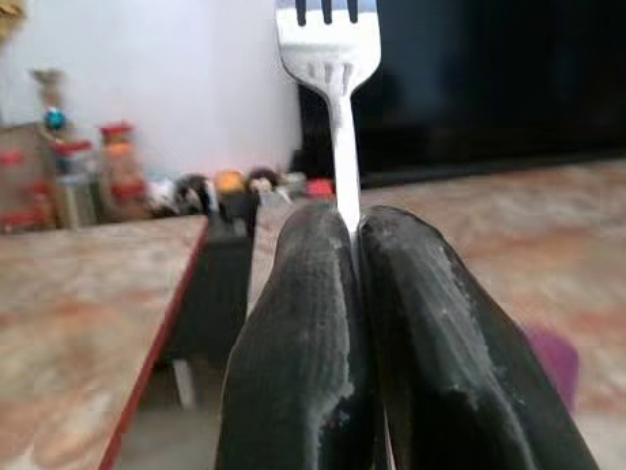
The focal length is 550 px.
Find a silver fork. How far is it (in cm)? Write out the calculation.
Position in the image: (332, 56)
Opposite edges: (282, 58), (380, 49)
Size in pixels = √((380 − 282)² + (58 − 49)²) = 98 px
Physical size ≈ 2.2 cm
Distance = focal length × physical size / size in pixels = 550 × 2.2 / 98 = 12.3 cm
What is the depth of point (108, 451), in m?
0.452
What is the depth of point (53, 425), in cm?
48.9
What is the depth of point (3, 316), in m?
0.731
